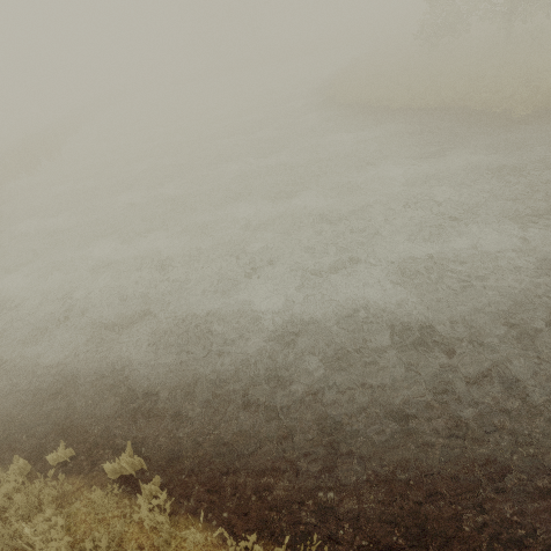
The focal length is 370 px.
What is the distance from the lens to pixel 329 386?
6083 millimetres

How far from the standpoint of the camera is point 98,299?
9.68 m

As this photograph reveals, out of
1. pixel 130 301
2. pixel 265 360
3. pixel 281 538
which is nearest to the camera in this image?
pixel 281 538

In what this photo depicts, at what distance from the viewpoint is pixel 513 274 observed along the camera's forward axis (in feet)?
24.8

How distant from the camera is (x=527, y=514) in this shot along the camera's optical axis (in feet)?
13.9

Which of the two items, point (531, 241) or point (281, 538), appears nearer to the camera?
point (281, 538)

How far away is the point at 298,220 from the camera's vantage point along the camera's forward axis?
11.3m

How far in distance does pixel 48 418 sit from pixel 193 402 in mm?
2864

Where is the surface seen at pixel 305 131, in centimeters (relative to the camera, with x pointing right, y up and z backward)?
(137, 722, -1906)

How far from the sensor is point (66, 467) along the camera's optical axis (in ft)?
18.1

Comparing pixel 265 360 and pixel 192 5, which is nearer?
pixel 265 360

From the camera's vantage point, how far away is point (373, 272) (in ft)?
27.7

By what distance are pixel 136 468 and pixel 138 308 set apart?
14.5 ft

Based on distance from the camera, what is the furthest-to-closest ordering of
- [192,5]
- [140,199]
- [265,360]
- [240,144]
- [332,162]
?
[192,5]
[240,144]
[140,199]
[332,162]
[265,360]

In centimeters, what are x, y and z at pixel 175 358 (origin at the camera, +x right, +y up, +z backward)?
(-204, -167, -723)

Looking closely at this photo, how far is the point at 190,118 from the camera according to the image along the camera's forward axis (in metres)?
30.5

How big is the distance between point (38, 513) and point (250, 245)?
7554 millimetres

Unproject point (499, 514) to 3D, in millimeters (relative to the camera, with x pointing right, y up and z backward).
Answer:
(2437, -2638, -4272)

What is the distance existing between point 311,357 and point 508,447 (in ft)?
9.73

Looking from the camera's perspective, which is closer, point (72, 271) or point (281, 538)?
point (281, 538)

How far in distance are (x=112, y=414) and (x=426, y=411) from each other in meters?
5.12

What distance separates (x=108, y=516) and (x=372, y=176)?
11709 mm

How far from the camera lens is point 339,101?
22521 millimetres
